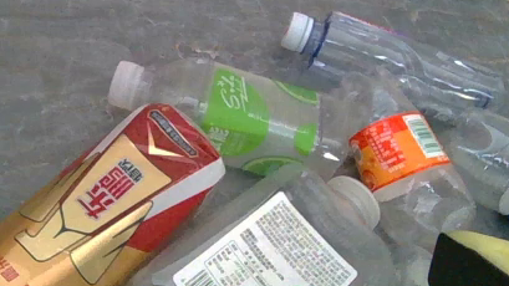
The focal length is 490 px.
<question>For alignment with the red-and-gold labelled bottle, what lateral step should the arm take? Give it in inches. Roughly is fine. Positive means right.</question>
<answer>-2</answer>
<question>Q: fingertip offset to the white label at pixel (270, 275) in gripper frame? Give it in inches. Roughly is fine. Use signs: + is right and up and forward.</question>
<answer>(2, -5, 4)</answer>
